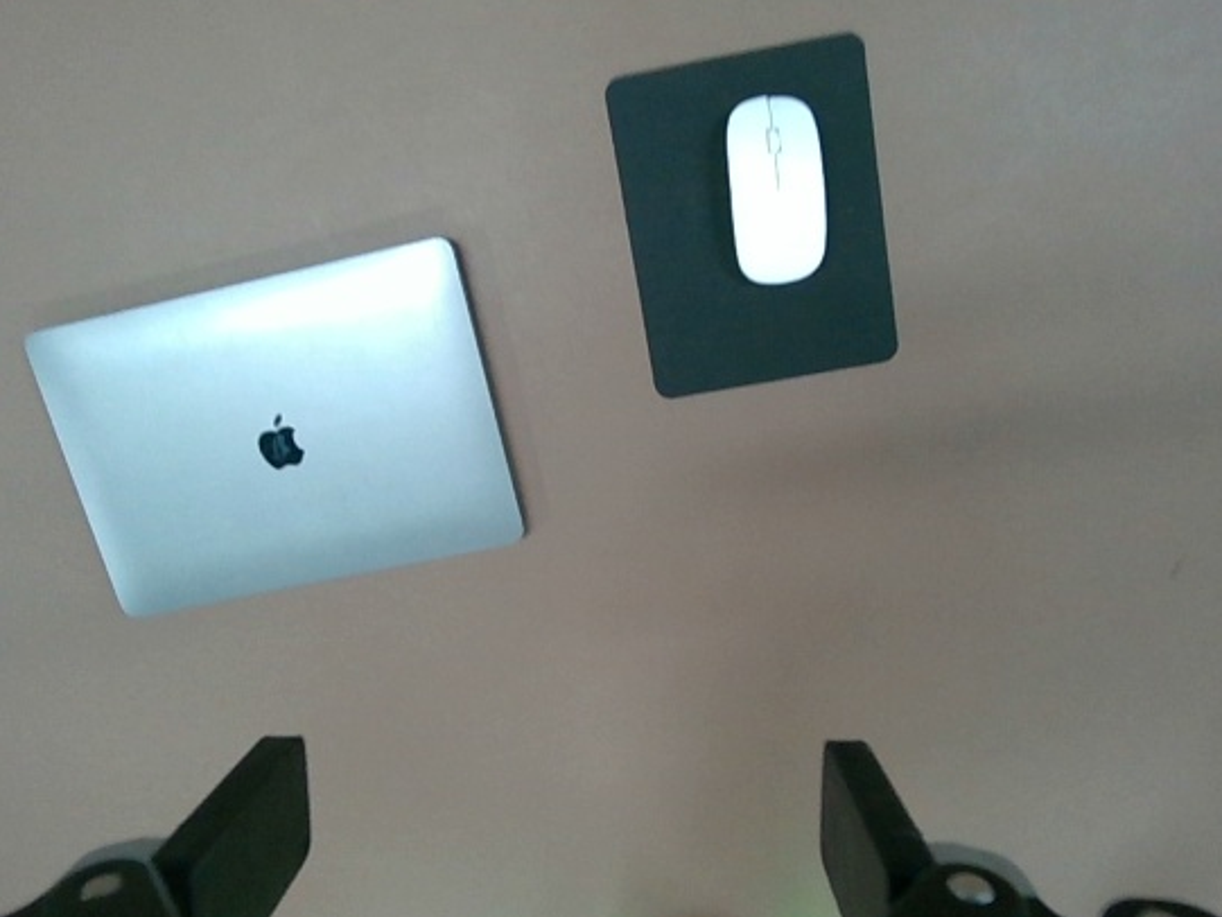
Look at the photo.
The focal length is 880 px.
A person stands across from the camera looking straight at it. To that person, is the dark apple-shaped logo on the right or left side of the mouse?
right
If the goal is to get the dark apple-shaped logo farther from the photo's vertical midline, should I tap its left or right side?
right
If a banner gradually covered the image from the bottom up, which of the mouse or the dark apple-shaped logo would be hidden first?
the dark apple-shaped logo
